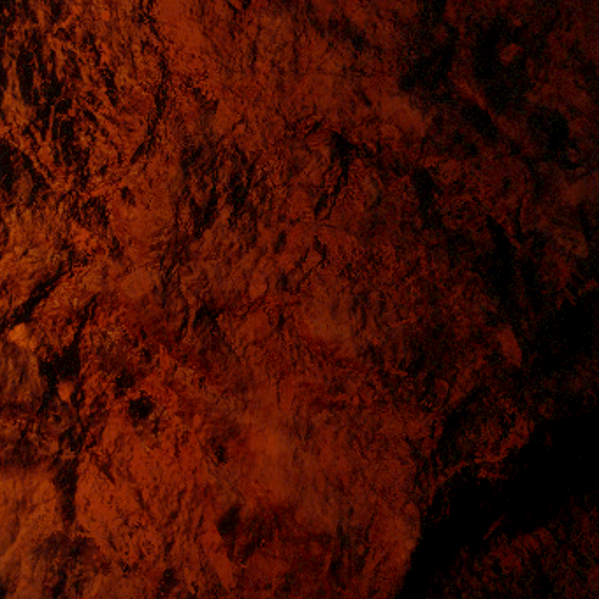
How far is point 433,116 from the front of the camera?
4.29 feet

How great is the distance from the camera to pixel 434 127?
131 centimetres

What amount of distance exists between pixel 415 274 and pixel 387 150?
12.5 inches

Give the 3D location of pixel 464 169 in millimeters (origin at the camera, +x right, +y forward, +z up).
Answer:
(388, 1286, 309)

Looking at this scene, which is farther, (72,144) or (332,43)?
(72,144)

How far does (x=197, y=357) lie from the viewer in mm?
1519

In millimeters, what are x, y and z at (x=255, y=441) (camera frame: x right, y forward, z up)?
(-104, 1424, -326)

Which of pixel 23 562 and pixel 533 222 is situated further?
pixel 23 562

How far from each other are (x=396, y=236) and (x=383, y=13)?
0.57 meters

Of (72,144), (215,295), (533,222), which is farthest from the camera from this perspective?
(72,144)

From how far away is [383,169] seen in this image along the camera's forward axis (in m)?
1.34

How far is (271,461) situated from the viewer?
1388mm

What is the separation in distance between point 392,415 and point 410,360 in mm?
116

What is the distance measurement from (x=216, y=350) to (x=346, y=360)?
373mm

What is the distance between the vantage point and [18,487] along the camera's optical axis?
170cm

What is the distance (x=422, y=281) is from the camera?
1263 mm

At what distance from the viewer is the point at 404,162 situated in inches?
52.1

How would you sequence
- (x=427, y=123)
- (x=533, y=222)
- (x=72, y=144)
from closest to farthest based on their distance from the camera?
(x=533, y=222) → (x=427, y=123) → (x=72, y=144)

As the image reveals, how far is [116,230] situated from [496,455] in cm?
112

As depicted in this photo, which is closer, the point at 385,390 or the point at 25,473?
the point at 385,390

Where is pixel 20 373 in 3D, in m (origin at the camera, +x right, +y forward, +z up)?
(-0.80, 1.68, -0.20)

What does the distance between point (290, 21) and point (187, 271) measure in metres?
0.72

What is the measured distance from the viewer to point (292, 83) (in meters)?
1.40
